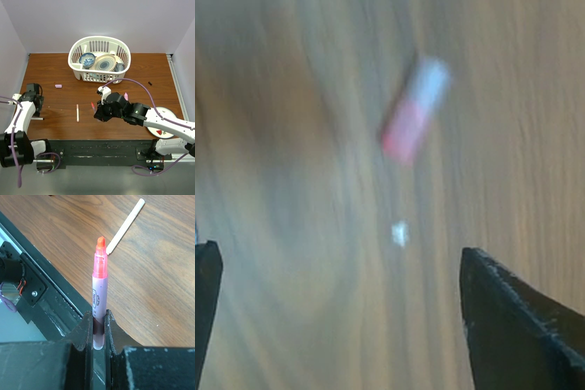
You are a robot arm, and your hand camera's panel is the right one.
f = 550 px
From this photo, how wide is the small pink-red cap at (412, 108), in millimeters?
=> 15 mm
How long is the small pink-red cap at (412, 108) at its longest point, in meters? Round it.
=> 0.04 m
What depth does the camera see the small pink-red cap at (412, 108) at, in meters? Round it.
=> 0.22 m
